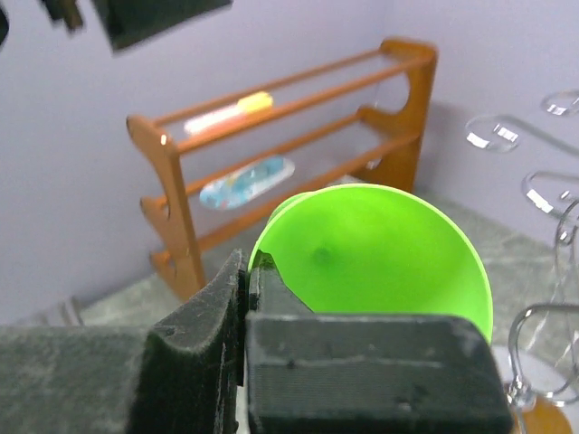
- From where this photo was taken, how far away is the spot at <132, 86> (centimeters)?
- 53.3 centimeters
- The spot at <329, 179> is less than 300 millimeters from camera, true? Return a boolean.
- false
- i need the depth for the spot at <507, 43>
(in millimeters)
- 641 millimeters
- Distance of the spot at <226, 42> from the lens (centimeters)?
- 59.5 centimeters
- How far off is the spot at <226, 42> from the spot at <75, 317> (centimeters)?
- 48.4 centimeters
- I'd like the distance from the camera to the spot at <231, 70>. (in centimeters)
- 61.8 centimeters
